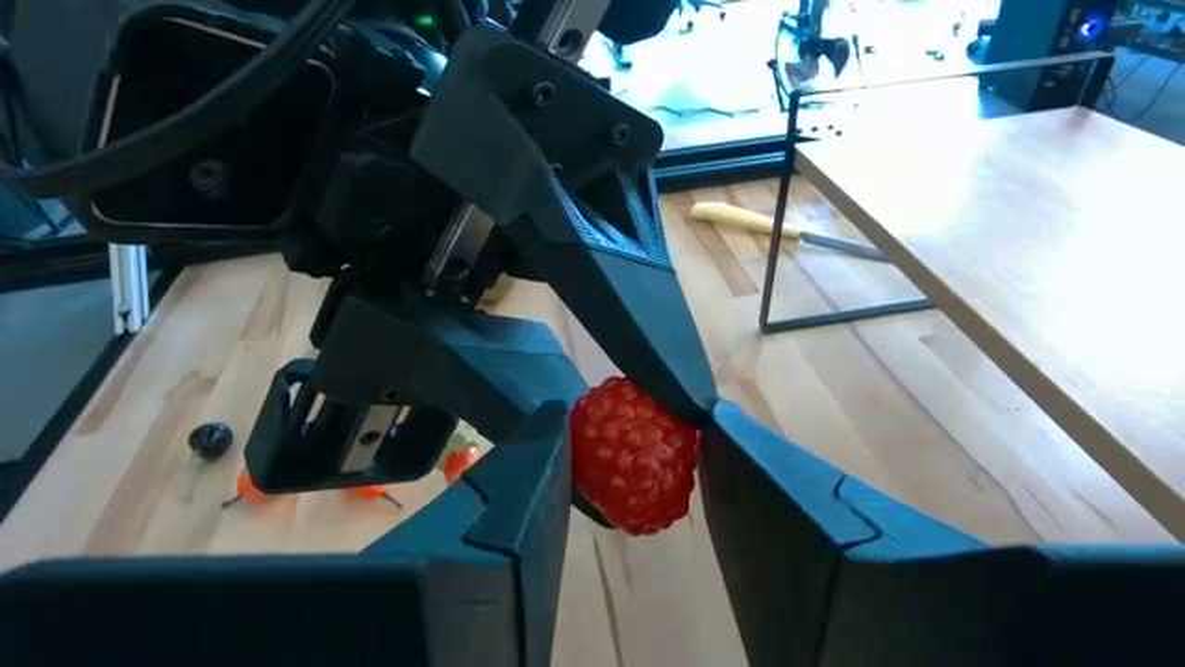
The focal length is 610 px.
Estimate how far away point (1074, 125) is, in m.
0.36
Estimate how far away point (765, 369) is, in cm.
42.9
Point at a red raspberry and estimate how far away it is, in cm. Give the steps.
Location: (636, 447)
Edges: (573, 417), (687, 502)
Apparent size = sqrt((687 - 573)^2 + (502 - 417)^2) = 142 px
True size ≈ 2.3 cm
Depth = focal length * true size / apparent size = 610 * 2.3 / 142 = 9.9 cm
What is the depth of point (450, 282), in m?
0.15
